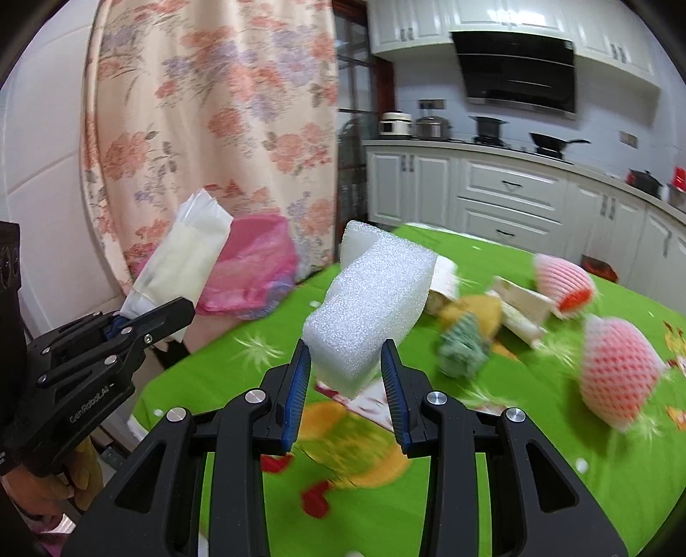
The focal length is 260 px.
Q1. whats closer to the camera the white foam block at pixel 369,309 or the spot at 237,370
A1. the white foam block at pixel 369,309

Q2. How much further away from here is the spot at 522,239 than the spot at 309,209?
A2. approximately 65.0 cm

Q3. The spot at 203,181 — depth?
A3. approximately 49.5 cm

